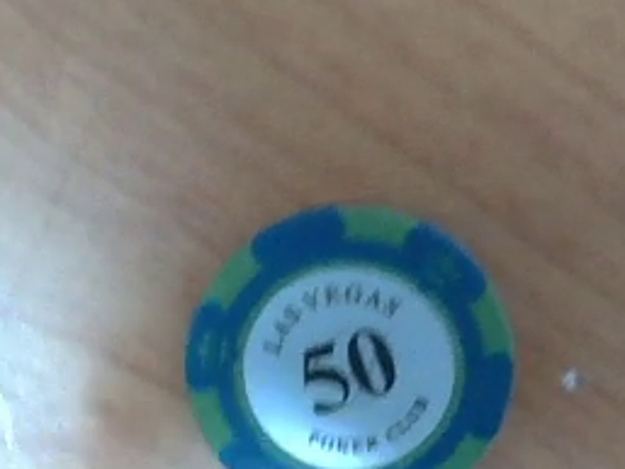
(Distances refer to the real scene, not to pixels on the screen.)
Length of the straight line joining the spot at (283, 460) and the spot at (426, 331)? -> approximately 2.4 cm
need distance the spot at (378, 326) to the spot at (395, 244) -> approximately 1.0 cm
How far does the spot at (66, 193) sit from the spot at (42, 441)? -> approximately 3.2 cm
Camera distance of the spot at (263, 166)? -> approximately 11.5 cm
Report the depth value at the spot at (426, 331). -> approximately 11.4 cm
